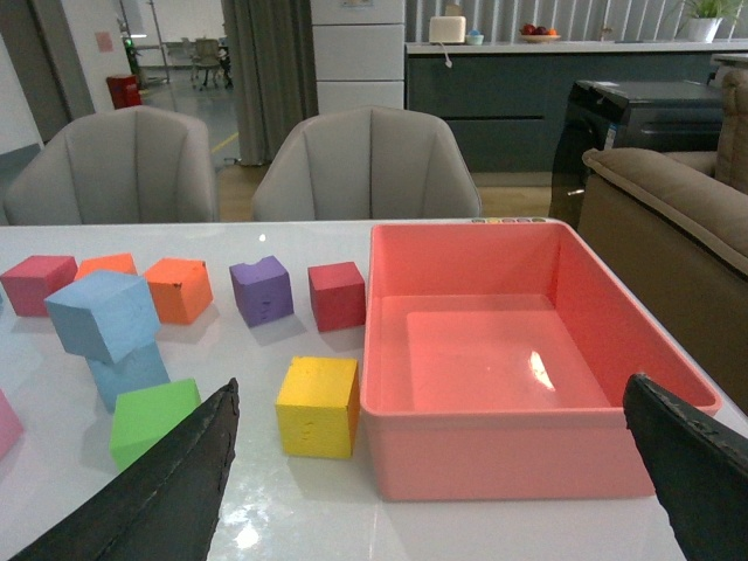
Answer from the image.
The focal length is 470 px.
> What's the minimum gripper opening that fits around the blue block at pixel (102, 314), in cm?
8.2 centimeters
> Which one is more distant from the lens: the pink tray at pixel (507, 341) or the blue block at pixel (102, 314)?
The pink tray
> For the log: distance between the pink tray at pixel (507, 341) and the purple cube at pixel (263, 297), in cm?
29.6 centimeters
